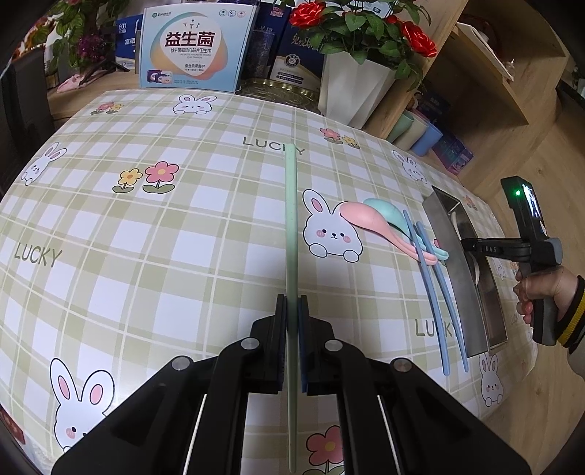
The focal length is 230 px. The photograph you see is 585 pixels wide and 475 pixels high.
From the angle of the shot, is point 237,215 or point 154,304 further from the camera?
point 237,215

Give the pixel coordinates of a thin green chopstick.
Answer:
[291, 219]

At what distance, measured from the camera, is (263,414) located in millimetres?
129

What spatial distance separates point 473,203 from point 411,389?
688mm

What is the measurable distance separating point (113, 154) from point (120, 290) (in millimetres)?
198

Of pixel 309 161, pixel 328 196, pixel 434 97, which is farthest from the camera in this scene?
pixel 434 97

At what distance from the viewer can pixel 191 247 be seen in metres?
0.185

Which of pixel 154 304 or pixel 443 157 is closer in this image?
pixel 154 304

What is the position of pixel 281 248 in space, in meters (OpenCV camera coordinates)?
(-0.009, 0.005, 0.214)

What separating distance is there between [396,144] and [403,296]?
48.7 centimetres

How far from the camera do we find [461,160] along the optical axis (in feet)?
1.877

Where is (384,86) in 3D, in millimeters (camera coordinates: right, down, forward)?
(197, -331, 360)

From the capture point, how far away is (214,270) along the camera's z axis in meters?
0.181

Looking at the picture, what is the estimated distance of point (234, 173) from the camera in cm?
25.0

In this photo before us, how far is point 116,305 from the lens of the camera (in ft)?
0.444

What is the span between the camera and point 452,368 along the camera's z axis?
190 mm

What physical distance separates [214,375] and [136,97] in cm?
50.3

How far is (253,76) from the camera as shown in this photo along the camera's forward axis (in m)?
0.520
